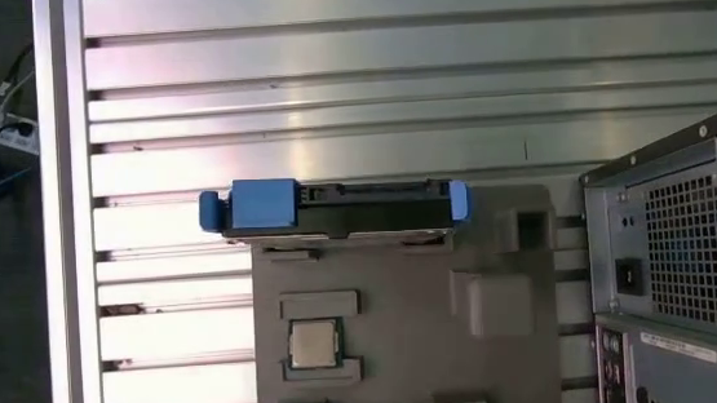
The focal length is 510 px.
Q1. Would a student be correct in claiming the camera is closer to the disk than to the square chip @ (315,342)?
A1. yes

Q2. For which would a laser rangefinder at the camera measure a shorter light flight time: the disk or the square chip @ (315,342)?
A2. the disk

